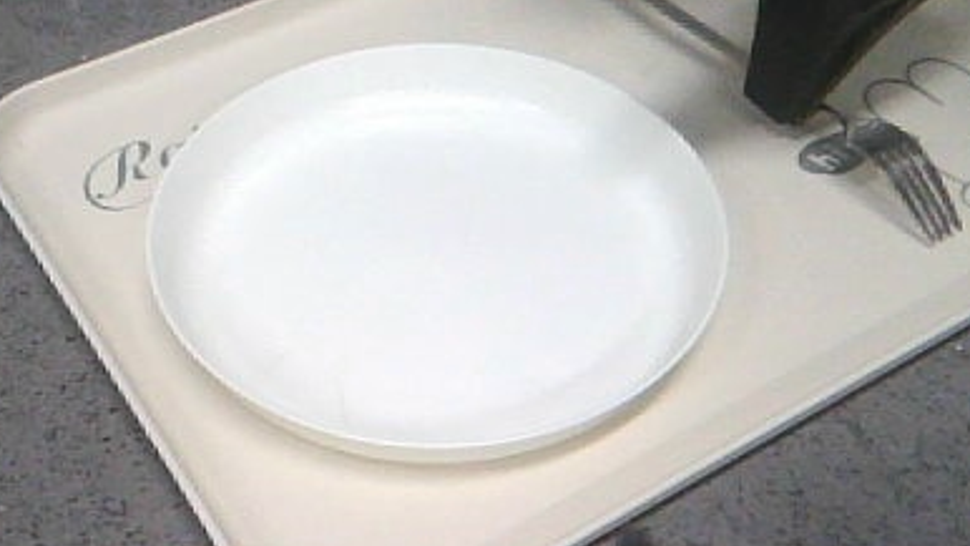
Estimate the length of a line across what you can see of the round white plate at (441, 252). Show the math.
True size ≈ 18.0 cm
Edges: (149, 252), (724, 252)
Size in pixels = 724 − 149 = 575 px
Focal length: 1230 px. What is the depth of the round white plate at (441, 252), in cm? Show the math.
Distance = focal length × true size ÷ size in pixels = 1230 × 18.0 ÷ 575 = 38.5 cm
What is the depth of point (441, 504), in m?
0.342
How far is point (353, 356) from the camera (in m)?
0.377
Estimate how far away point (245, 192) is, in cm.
42.4
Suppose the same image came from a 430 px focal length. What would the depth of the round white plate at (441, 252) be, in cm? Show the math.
Distance = focal length × true size ÷ size in pixels = 430 × 18.0 ÷ 575 = 13.5 cm
